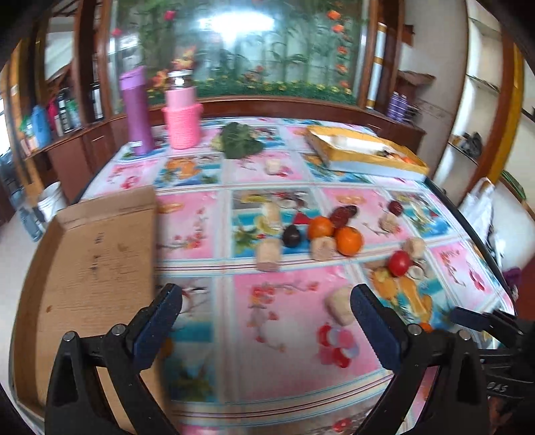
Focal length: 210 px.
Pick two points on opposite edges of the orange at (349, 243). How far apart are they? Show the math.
Physical size ≈ 3.5 cm
Edges: (347, 226), (352, 256)
Size in pixels = √((352 - 347)² + (256 - 226)²) = 30 px
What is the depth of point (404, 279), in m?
0.209
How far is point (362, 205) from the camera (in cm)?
31.1
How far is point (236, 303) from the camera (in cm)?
18.5
